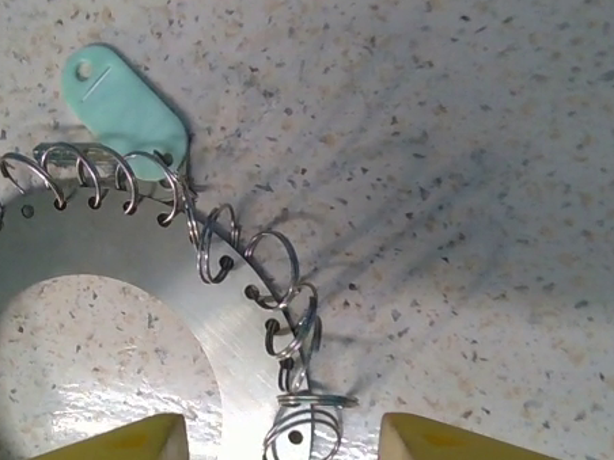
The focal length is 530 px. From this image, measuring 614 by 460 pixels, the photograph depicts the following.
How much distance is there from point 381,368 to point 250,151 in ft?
0.24

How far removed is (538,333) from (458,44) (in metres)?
0.08

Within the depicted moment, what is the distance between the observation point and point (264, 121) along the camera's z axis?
0.15 meters

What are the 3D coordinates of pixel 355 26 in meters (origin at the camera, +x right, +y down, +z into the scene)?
(0.013, -0.056, 0.147)

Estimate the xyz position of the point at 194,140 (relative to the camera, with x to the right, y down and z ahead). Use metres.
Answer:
(-0.033, -0.027, 0.157)

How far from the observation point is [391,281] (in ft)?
0.49

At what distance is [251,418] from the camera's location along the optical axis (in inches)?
6.27

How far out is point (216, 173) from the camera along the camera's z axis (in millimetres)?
157

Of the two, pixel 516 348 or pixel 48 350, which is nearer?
pixel 516 348

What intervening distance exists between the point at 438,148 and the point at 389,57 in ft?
0.09

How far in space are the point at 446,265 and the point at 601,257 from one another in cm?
3.9

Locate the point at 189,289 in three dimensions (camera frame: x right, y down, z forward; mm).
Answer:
(-36, 18, 159)

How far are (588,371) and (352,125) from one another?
0.300 ft

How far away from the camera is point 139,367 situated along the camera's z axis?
16.5 cm

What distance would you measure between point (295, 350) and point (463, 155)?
0.07 m

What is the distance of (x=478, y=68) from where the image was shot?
143 mm

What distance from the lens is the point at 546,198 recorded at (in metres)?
0.14

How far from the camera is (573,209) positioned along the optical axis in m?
0.14

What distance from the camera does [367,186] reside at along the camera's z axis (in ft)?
0.49
